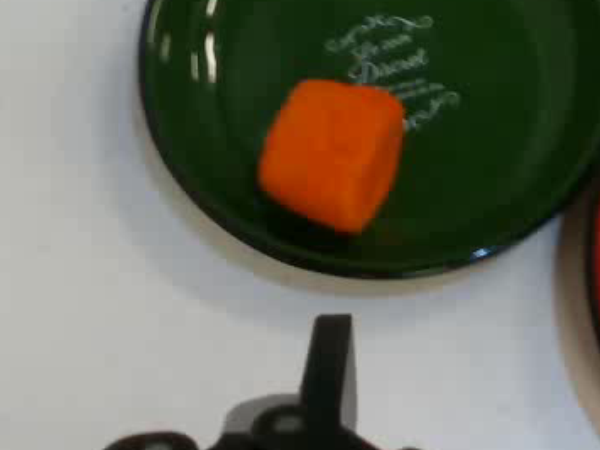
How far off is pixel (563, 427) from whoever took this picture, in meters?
~0.431 m
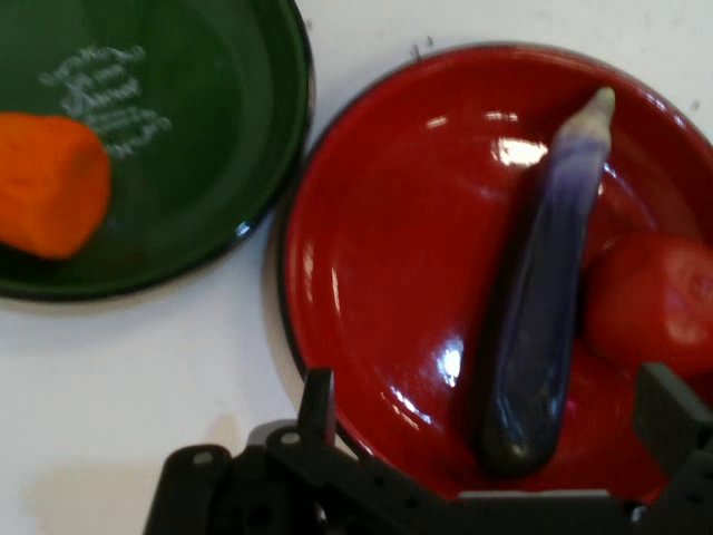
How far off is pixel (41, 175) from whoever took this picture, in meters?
~0.283 m
